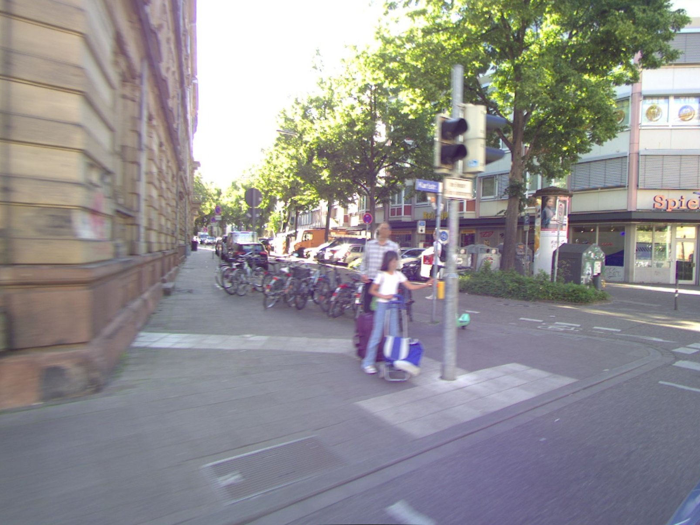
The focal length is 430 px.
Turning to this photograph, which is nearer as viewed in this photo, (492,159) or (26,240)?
(26,240)

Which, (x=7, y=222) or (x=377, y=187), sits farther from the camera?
(x=377, y=187)

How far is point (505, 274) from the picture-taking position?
14.6 meters

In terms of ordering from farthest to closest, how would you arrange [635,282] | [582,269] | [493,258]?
[635,282]
[493,258]
[582,269]

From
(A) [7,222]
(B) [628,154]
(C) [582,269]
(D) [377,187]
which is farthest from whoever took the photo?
(D) [377,187]

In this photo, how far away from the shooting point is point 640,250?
71.7 ft

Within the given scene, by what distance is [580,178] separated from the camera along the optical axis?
2388 centimetres

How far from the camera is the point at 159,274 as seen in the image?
11427 mm

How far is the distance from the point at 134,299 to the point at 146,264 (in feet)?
3.90

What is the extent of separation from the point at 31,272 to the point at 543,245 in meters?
18.3

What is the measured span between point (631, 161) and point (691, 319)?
1523cm

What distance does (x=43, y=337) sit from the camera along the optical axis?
13.1ft

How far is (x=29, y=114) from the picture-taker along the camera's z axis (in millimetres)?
3950

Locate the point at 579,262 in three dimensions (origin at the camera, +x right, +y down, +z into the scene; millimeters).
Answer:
(8313, -9, 15306)

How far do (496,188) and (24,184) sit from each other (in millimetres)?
27965

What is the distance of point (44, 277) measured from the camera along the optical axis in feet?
13.1

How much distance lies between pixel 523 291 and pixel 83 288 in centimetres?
1230

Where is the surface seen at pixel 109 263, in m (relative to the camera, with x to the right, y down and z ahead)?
(-2.66, 0.01, 4.97)

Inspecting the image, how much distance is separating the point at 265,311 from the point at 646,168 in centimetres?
2165

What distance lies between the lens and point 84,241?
4.28m

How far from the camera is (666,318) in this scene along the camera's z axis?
383 inches

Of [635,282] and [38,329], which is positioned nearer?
[38,329]

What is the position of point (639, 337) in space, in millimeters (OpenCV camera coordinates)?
(5059, 1252, 7330)
